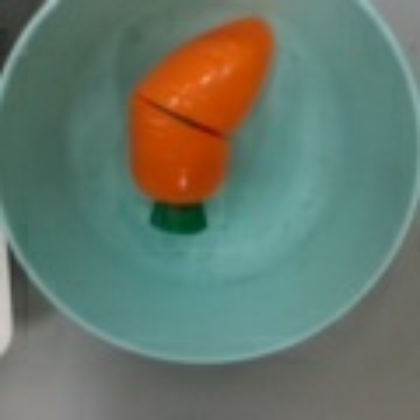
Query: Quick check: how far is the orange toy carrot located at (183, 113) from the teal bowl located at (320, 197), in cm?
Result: The distance is about 6.5 centimeters.
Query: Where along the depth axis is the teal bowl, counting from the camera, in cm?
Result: The teal bowl sits about 20.1 centimeters away.
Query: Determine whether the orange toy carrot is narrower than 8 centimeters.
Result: Yes
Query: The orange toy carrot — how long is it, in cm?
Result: Roughly 5.8 centimeters.
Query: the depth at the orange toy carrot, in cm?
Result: The orange toy carrot sits about 16.6 centimeters away.
